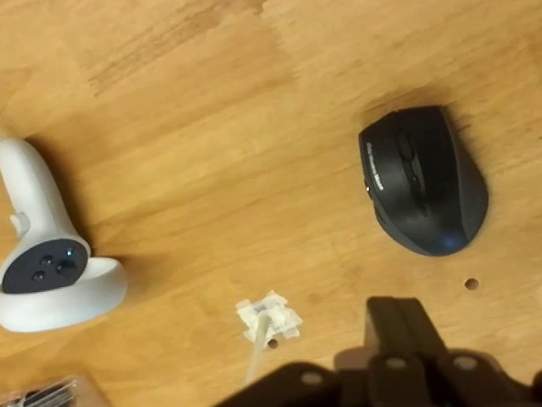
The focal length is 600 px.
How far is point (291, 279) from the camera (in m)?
0.45
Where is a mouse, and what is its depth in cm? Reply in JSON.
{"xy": [424, 181], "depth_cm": 36.2}
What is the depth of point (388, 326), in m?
0.15
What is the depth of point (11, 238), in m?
0.48
